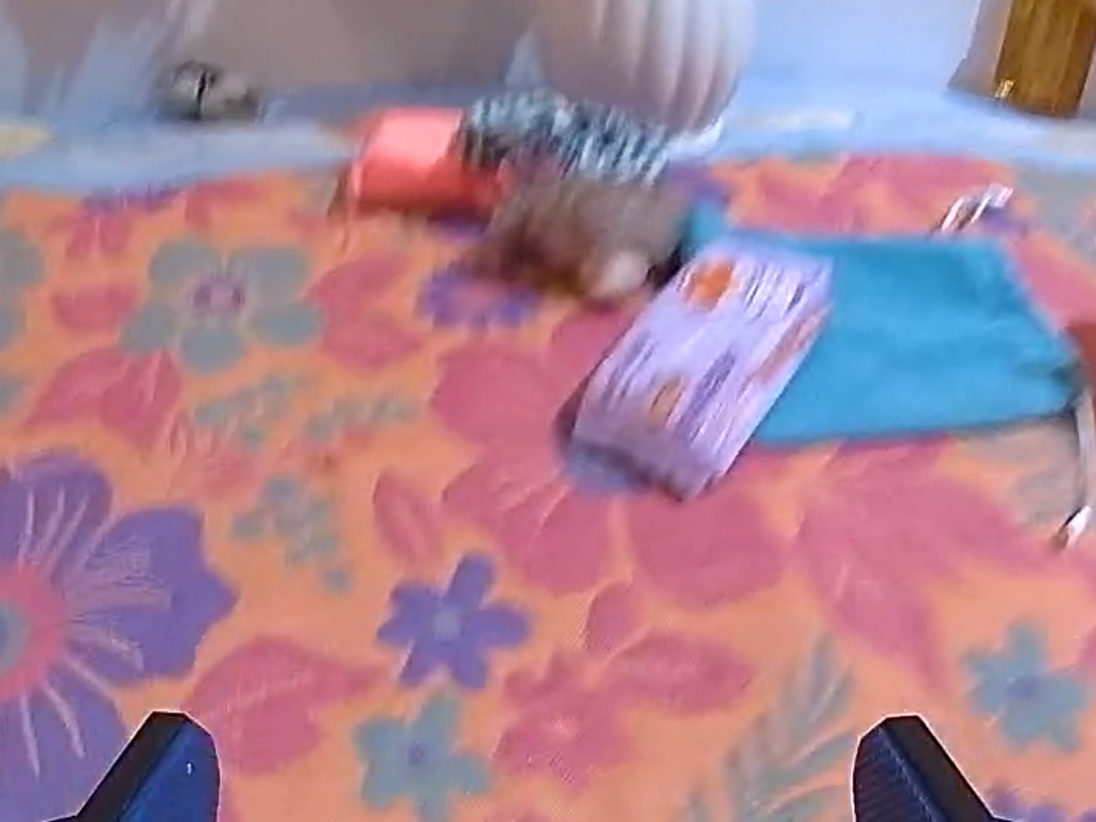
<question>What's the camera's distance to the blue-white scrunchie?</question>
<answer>approx. 29.4 cm</answer>
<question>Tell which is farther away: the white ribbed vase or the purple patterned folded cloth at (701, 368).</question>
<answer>the white ribbed vase</answer>
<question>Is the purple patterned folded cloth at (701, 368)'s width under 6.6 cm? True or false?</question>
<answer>true</answer>
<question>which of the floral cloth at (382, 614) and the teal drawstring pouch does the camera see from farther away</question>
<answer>the teal drawstring pouch</answer>
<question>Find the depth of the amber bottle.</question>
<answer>approx. 43.8 cm</answer>
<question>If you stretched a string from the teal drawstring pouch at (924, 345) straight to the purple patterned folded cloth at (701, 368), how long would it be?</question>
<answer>approx. 9.3 cm</answer>
